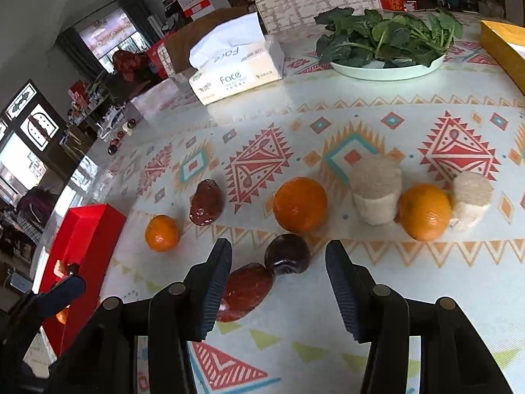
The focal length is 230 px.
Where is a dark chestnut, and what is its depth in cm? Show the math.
Location: (288, 253)
Endpoints: (264, 255), (309, 252)
Span in the image = √((309 - 264)² + (255 - 252)²) = 45 px
Physical span ≈ 2.6 cm
Depth = focal length × physical span / span in the image = 230 × 2.6 / 45 = 13.3 cm
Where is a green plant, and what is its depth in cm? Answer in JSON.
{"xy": [366, 37], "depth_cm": 21.3}
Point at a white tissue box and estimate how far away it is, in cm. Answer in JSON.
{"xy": [247, 66], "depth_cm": 29.0}
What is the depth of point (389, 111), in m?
0.193
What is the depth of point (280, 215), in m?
0.144
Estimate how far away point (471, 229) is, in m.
0.106
